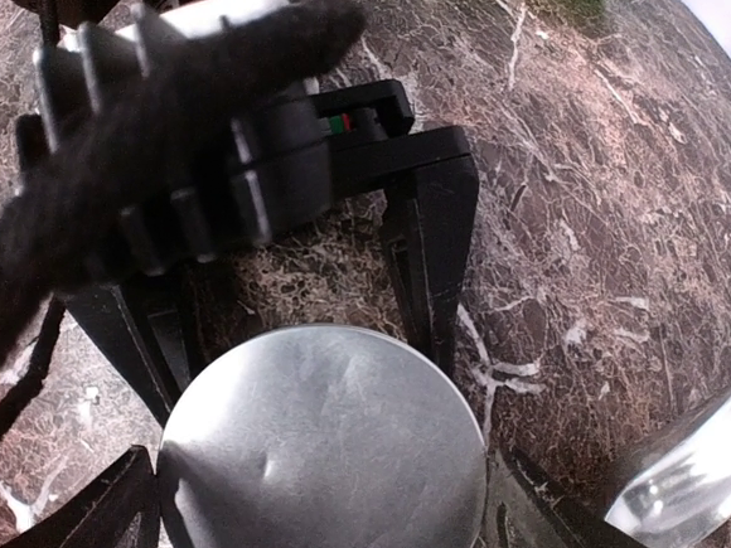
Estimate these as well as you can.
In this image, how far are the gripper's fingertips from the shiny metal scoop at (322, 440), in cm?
0.9 cm

